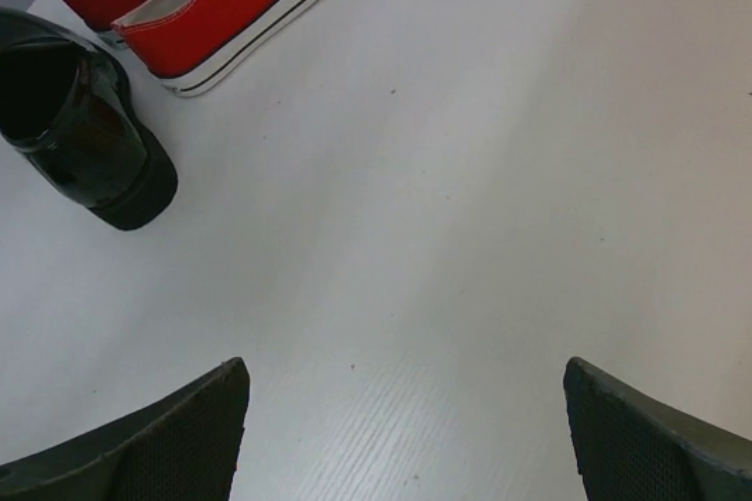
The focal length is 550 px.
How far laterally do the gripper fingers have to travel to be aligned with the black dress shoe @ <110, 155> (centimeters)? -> 21.9 left
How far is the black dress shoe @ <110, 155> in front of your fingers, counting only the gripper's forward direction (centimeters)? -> 26.1
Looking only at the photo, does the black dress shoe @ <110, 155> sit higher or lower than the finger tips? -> higher
